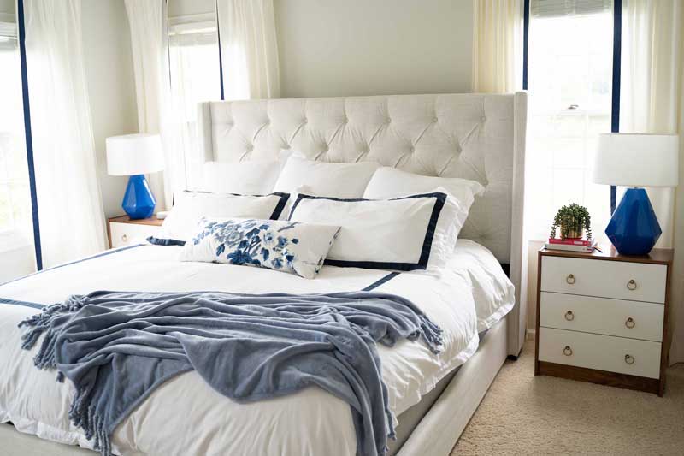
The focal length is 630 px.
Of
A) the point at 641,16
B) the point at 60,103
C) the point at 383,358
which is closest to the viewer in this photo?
the point at 383,358

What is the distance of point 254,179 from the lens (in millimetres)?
3600

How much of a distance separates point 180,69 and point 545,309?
2.83m

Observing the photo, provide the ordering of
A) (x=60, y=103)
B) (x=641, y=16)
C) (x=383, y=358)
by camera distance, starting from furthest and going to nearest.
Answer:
(x=60, y=103) > (x=641, y=16) > (x=383, y=358)

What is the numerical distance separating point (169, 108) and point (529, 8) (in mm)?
2428

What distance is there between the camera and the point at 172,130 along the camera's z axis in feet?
14.3

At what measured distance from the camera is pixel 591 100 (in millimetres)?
3246

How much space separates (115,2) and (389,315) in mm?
3459

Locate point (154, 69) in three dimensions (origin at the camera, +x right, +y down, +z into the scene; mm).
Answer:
(-1275, -1075, 4309)

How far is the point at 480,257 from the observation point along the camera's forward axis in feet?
9.91

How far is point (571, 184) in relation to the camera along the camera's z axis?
3373 millimetres

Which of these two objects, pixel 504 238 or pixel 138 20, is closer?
pixel 504 238

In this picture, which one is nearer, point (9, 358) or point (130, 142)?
point (9, 358)

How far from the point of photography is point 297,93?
13.0 ft

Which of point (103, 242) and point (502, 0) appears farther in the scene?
point (103, 242)

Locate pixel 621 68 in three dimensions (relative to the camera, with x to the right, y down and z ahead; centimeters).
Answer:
(137, -78, 312)

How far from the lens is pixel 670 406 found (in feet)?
9.04

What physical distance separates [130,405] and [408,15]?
2639 mm

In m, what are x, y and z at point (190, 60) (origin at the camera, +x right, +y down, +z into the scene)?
(-1.02, -1.13, 4.28)

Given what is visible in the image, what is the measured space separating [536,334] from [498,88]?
127 centimetres

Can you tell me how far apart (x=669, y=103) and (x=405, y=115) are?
4.16ft

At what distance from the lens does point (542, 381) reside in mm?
3029

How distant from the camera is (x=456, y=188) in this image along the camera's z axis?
10.2 ft
